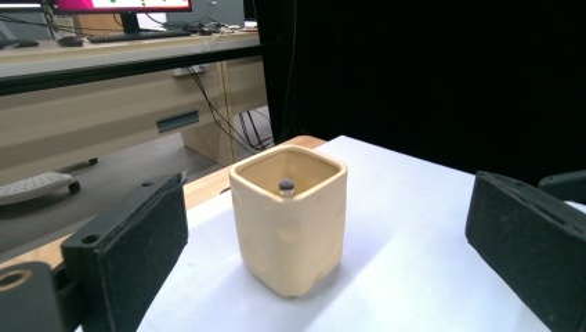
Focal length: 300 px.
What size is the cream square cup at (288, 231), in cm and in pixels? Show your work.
True size ≈ 13.6 cm
Opposite edges: (288, 145), (288, 295)
Size in the image = 295 - 145 = 150 px
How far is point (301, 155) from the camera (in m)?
0.29
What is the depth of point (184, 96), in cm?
143.8
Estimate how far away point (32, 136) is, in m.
1.09
